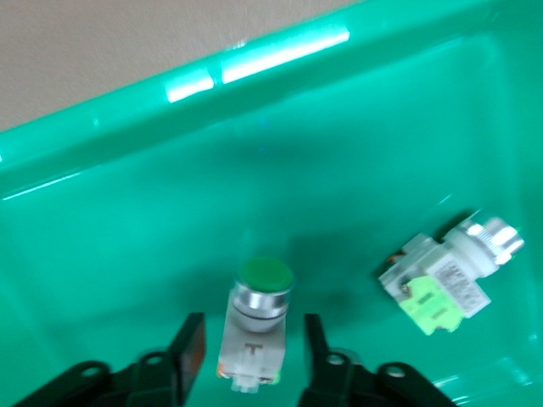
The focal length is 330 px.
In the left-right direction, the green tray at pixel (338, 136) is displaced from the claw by 1.6 inches to the right.
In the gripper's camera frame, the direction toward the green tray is up.
